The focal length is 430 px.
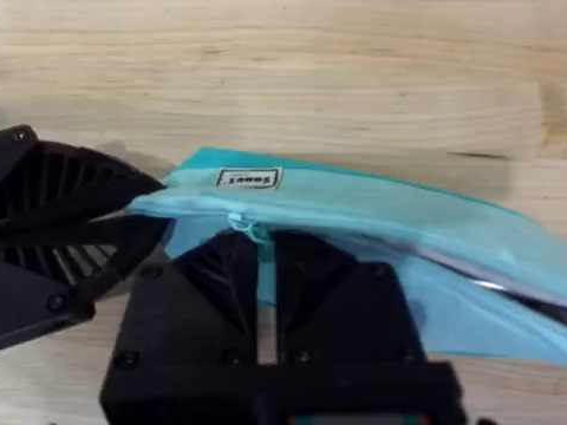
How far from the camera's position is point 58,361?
271mm

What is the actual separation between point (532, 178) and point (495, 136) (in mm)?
32

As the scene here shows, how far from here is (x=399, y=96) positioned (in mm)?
262

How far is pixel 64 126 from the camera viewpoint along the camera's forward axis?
0.893ft

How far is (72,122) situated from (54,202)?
4.32 inches

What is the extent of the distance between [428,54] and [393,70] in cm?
2.2

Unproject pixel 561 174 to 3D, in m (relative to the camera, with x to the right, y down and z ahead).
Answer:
(0.161, -0.022, 0.258)

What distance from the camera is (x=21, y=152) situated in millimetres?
177

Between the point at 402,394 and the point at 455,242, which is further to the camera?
the point at 455,242

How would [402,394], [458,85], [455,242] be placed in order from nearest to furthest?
[402,394] < [455,242] < [458,85]

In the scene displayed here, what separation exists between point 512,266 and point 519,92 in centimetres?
12.8

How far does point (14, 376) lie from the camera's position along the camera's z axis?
272mm

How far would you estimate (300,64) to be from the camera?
26.5 centimetres

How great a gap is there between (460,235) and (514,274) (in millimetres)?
27

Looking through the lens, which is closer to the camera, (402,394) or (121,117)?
(402,394)

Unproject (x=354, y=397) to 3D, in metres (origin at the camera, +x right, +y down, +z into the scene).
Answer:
(0.017, 0.043, 0.102)

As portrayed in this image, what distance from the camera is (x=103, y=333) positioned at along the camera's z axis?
0.27 m

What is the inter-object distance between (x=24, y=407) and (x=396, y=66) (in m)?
0.32

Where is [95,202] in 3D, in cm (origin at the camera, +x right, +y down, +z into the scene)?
(-8.5, -0.5, 19.1)

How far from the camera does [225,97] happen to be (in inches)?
10.52

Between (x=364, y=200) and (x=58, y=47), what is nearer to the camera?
(x=364, y=200)

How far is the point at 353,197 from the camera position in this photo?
195 mm

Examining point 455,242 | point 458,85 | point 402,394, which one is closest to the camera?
point 402,394
